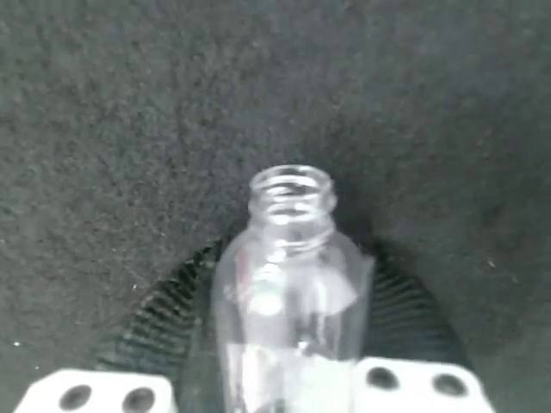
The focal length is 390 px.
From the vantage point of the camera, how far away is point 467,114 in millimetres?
105

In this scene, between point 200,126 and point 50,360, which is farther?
point 50,360

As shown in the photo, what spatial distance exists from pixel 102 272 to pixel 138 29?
0.078m

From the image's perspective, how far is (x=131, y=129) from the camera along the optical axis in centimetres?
10.4

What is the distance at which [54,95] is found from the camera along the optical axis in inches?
3.92

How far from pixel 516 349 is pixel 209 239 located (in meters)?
0.118

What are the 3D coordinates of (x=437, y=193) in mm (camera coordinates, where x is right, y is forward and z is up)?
(49, 115, 2)

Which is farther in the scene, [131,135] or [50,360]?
[50,360]

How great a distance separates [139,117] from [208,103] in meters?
0.018

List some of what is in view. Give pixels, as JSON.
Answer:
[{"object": "open-necked bottle", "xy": [291, 198]}]

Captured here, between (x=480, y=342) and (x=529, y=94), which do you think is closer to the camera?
(x=529, y=94)

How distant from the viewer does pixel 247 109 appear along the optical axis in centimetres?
10.7

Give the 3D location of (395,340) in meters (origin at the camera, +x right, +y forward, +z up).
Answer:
(0.028, 0.089, -0.032)

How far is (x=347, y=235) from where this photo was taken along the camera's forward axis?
12.5 cm

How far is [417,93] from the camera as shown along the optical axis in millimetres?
104

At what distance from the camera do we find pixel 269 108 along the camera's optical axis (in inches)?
4.20

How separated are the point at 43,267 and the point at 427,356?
0.120 m

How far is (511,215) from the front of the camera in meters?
0.118
